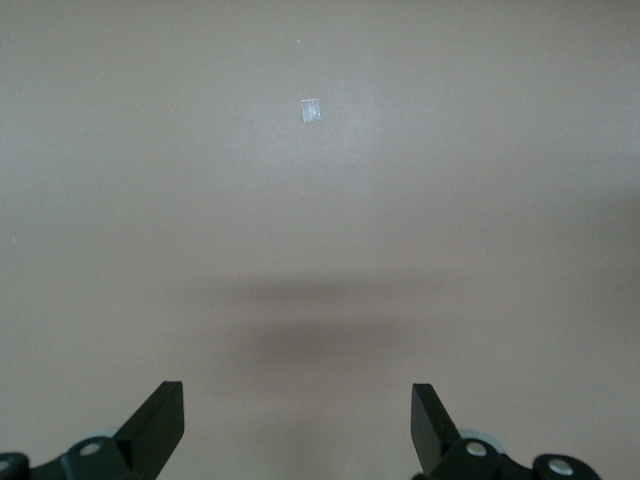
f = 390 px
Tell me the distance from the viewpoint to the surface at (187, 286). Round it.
Approx. 57 cm
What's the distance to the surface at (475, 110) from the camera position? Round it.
Approx. 53 cm
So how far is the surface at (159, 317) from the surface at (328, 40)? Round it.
Approx. 47 cm
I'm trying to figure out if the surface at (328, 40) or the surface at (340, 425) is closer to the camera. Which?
The surface at (328, 40)
